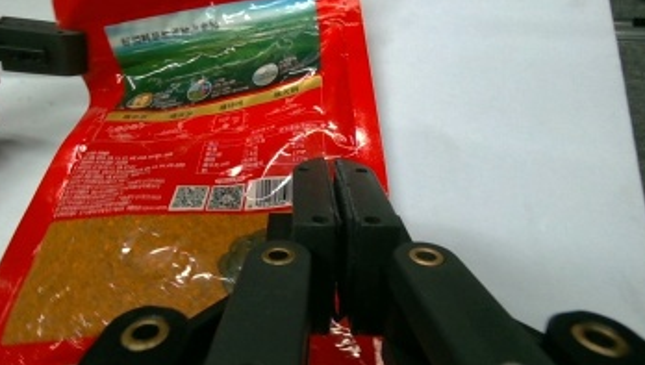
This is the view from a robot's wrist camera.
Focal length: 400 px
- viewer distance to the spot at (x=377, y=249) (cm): 7.7
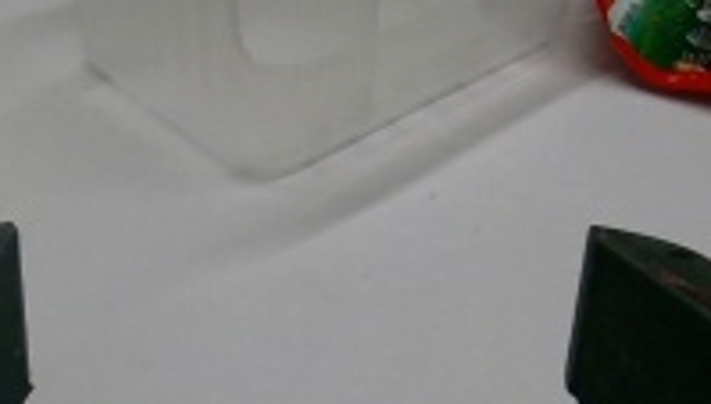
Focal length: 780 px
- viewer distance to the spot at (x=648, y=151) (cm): 35.2
